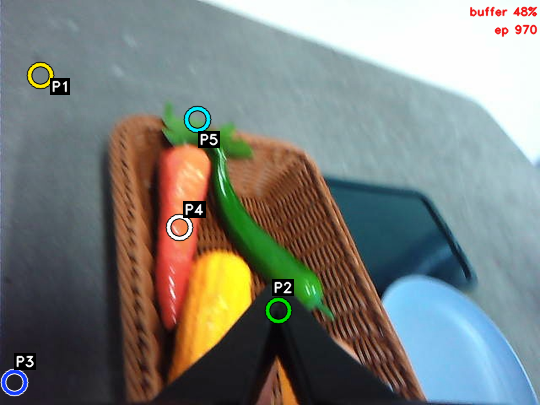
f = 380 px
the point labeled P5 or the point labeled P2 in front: the point labeled P2
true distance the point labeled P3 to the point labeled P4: 13.1cm
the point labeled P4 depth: 28.2cm
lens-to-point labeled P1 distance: 37.4cm
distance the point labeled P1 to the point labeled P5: 15.8cm
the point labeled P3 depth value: 21.8cm
